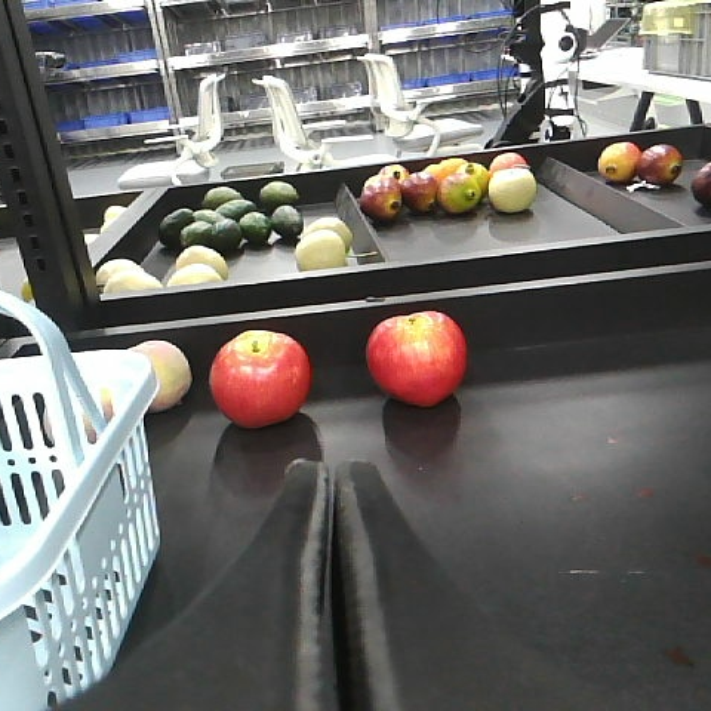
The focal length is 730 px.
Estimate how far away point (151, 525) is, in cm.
53.4
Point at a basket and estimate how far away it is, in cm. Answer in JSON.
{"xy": [9, 526], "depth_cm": 58.5}
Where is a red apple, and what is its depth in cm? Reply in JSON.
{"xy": [416, 351], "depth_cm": 68.8}
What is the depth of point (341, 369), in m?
0.825
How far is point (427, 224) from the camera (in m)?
1.342
